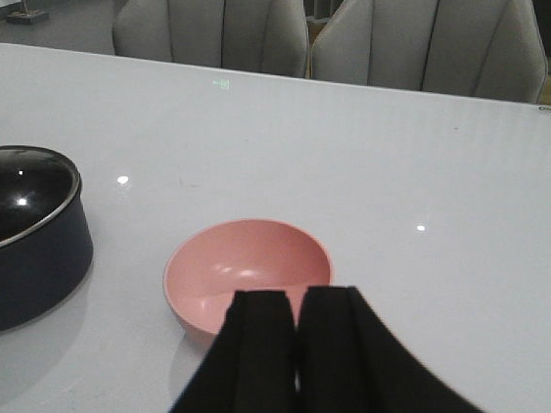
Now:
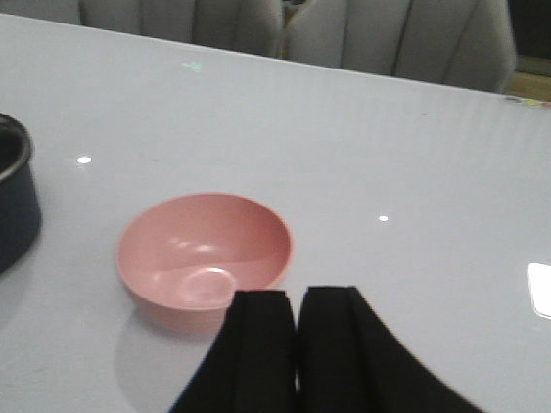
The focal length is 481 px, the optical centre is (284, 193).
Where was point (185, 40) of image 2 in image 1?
[213, 64]
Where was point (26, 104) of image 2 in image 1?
[70, 136]
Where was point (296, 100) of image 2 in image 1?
[326, 119]
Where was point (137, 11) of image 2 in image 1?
[167, 38]
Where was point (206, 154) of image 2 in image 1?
[242, 177]
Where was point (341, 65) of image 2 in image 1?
[368, 81]
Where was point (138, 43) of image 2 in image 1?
[171, 70]
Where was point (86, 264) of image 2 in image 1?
[135, 291]
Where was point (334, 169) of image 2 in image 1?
[367, 188]
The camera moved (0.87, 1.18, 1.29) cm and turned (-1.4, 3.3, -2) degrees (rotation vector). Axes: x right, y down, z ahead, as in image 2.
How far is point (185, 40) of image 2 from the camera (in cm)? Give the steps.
Match in image 1: (213, 64)
Lens distortion: small
Corrected for the turn = (213, 64) rotated by (1.4, -3.3, 2) degrees = (189, 47)
Shift in y = 47 - 40 = 7 px, too small to triangulate
Depth by eye ≈ 120.3 cm
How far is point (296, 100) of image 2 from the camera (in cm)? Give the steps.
Match in image 1: (326, 119)
Lens distortion: small
Corrected for the turn = (326, 119) rotated by (1.4, -3.3, 2) degrees = (301, 108)
Shift in y = 108 - 100 = 8 px, too small to triangulate
Depth by eye ≈ 74.2 cm
